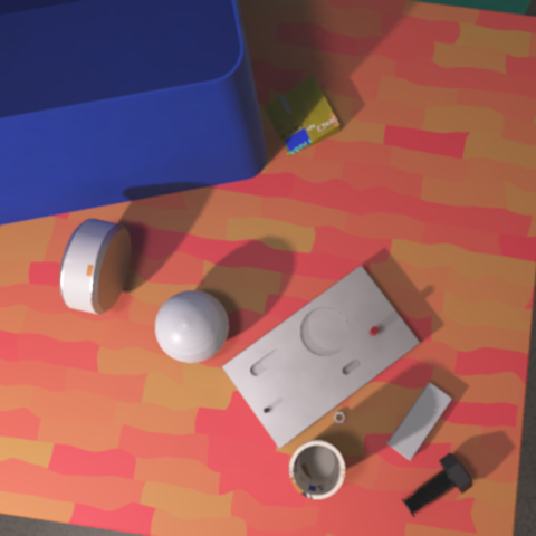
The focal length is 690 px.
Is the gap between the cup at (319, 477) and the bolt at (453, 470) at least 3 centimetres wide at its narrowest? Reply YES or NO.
YES
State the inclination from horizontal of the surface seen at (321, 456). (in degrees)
about 0 degrees
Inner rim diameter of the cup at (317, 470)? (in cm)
about 4 centimetres
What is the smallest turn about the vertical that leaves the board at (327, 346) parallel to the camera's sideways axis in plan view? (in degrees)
about 36 degrees
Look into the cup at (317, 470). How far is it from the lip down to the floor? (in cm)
about 7 centimetres
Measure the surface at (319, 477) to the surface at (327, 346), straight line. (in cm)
about 12 centimetres
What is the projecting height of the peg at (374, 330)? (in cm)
about 2 centimetres
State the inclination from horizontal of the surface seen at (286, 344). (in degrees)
about 0 degrees
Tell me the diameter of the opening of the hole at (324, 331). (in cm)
about 5 centimetres
